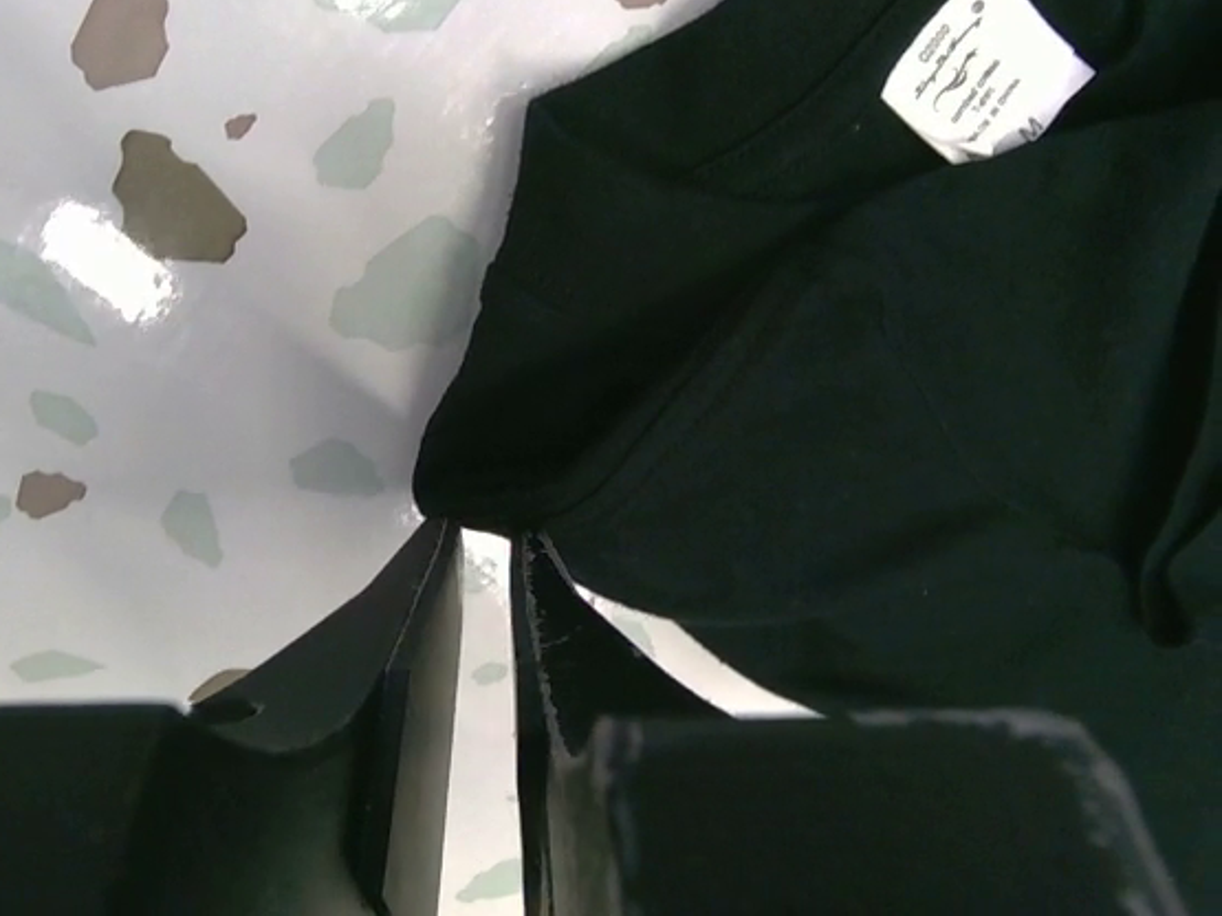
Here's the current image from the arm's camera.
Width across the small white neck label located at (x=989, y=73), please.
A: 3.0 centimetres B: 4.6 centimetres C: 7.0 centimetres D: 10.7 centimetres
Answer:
A
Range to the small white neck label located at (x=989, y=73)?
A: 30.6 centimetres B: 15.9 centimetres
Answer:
B
